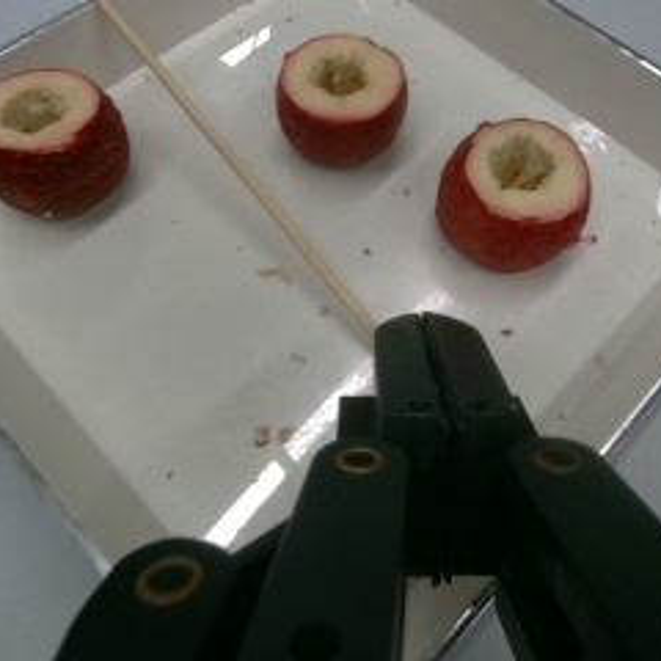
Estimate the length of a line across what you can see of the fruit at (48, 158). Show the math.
True size ≈ 3.1 cm
Edges: (48, 70), (48, 216)
Size in pixels = 216 − 70 = 146 px
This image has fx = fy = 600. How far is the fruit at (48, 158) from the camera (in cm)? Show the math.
Distance = focal length × true size ÷ size in pixels = 600 × 3.1 ÷ 146 = 12.7 cm
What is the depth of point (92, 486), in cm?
10.4
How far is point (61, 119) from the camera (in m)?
0.12
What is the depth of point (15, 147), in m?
0.12
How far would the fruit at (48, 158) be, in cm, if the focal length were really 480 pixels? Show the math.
Distance = focal length × true size ÷ size in pixels = 480 × 3.1 ÷ 146 = 10.2 cm
